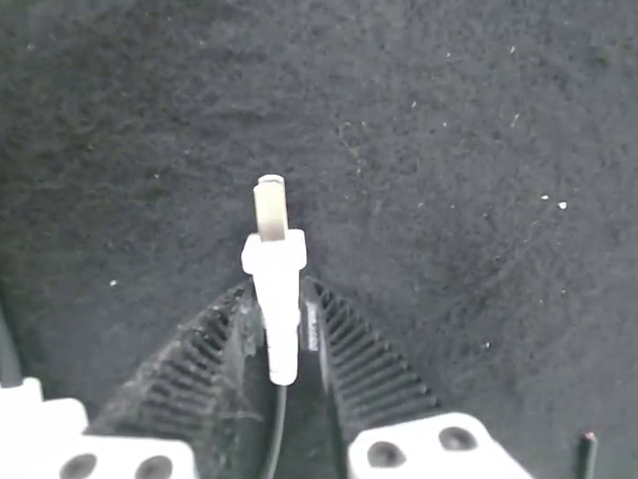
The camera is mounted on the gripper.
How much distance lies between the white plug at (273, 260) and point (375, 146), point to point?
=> 4.1 centimetres
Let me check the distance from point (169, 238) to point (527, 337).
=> 10.9 centimetres
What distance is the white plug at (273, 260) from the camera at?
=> 11.2 centimetres
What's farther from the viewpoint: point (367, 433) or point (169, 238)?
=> point (169, 238)
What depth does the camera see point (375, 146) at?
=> 12.1 centimetres
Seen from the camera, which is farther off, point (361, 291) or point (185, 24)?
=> point (361, 291)
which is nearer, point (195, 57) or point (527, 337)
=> point (195, 57)
